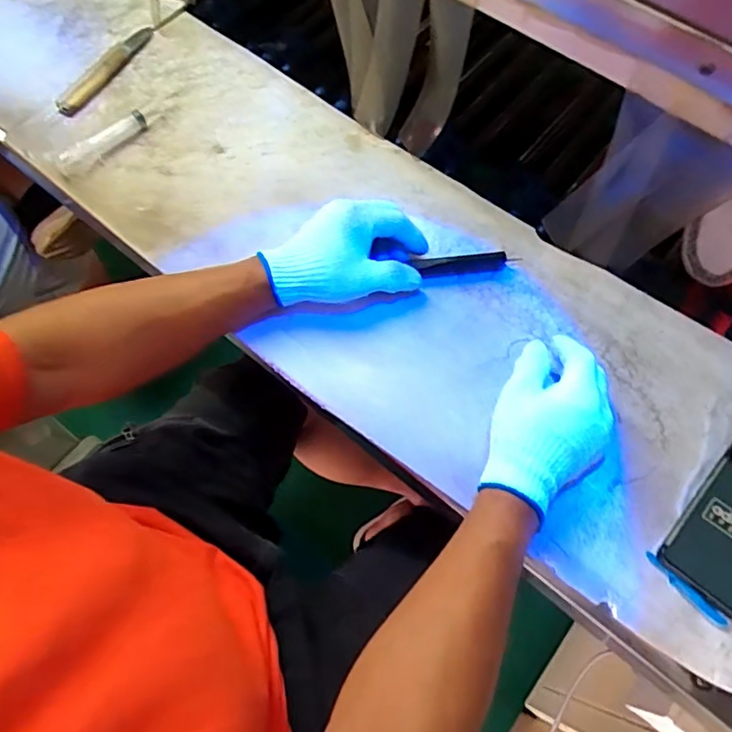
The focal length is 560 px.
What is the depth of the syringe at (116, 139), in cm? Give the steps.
Edge pixels: (58, 170), (163, 109)
Actual span ≈ 14.1 cm
Span in the image = √((163 - 58)² + (170 - 109)²) = 121 px
Distance from the camera = focal length × actual span / span in the image = 560 × 14.1 / 121 = 65.3 cm
